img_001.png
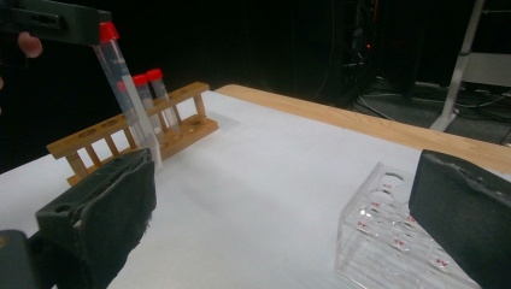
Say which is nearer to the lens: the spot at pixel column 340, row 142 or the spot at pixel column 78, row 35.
the spot at pixel column 78, row 35
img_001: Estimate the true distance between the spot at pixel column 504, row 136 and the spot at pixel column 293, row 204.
1585 millimeters
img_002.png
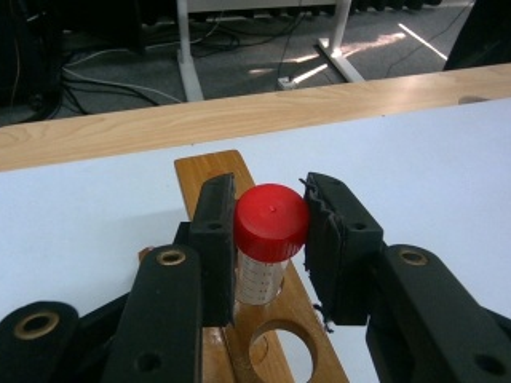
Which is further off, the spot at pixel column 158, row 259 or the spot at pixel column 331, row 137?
the spot at pixel column 331, row 137
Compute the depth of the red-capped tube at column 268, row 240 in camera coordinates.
81 millimeters
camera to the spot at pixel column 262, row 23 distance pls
2001 millimeters
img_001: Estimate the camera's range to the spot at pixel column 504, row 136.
1315 millimeters
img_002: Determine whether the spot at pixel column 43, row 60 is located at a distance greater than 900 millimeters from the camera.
yes
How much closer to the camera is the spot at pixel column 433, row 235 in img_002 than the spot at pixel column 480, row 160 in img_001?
90 millimeters
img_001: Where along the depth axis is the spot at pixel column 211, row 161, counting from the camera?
400 millimeters
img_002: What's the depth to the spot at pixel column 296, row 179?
294 millimeters
